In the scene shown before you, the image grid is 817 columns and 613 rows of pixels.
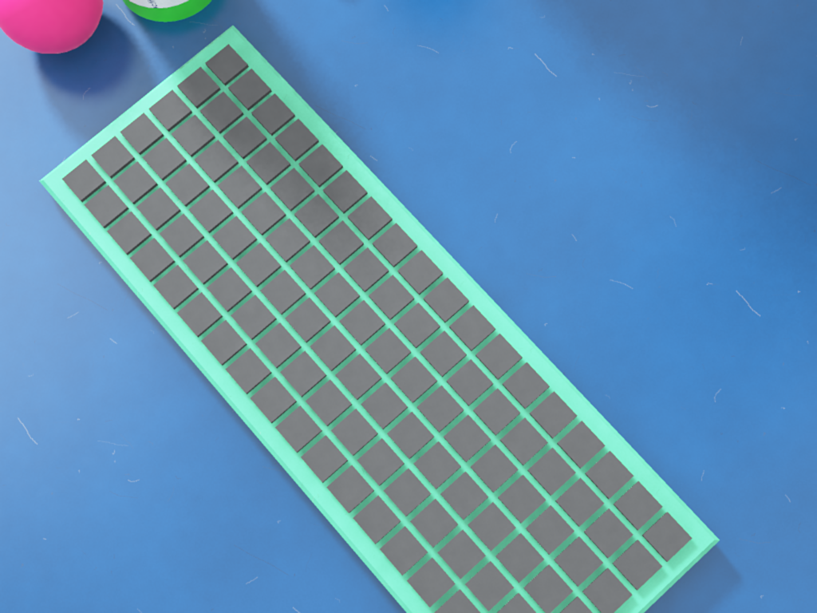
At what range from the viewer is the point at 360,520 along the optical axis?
51.4cm

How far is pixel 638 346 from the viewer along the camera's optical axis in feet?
1.788

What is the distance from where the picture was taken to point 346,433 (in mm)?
524

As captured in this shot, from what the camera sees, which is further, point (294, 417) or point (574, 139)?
point (574, 139)

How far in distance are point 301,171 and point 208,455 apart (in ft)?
0.492

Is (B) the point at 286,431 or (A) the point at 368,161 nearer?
(B) the point at 286,431

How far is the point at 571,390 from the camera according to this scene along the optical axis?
52.7 cm

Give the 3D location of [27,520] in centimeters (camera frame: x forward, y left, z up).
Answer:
(53.7, 18.6, -10.4)

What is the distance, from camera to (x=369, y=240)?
55.0cm

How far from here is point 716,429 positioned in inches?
21.01

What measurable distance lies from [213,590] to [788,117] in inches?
14.77

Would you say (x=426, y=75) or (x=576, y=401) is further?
(x=426, y=75)

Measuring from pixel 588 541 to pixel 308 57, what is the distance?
290 millimetres

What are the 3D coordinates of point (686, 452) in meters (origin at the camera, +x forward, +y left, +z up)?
(0.531, -0.134, -0.071)

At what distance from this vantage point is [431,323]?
1.755 ft

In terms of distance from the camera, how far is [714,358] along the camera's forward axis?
54.2 cm

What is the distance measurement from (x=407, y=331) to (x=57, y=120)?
0.224 metres
